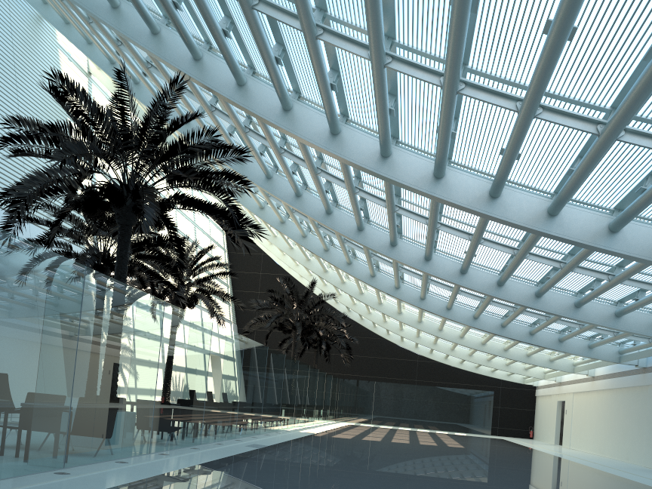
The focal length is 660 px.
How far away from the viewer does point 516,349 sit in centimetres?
2801

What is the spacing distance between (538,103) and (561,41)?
1266mm

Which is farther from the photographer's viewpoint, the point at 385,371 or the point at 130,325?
the point at 385,371

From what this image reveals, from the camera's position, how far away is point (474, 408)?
3841 cm

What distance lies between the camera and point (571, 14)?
6.21 m

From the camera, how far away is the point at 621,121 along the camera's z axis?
750 centimetres

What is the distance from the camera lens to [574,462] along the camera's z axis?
1985cm

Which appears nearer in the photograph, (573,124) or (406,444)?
(573,124)

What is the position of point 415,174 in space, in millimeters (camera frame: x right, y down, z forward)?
(1471, -1118, 11303)

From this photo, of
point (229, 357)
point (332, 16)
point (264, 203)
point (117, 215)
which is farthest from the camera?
point (264, 203)

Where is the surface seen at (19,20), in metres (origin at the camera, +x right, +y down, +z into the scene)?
(-9.65, -6.92, 21.91)

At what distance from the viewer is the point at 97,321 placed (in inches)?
351

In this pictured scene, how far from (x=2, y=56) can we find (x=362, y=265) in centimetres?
1290

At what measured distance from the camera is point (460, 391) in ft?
127

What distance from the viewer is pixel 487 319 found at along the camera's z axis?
22.5m

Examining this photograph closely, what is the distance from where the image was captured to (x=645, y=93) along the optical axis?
22.6 ft

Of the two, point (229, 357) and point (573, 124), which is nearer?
point (573, 124)

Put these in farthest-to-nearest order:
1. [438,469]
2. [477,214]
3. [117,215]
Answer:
[438,469], [117,215], [477,214]

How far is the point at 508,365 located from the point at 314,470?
24.8m

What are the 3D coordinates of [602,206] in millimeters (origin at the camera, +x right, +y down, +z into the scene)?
(4378, -569, 10856)

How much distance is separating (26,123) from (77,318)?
5379 millimetres

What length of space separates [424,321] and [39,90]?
1720cm

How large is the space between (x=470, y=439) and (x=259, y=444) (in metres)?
18.4
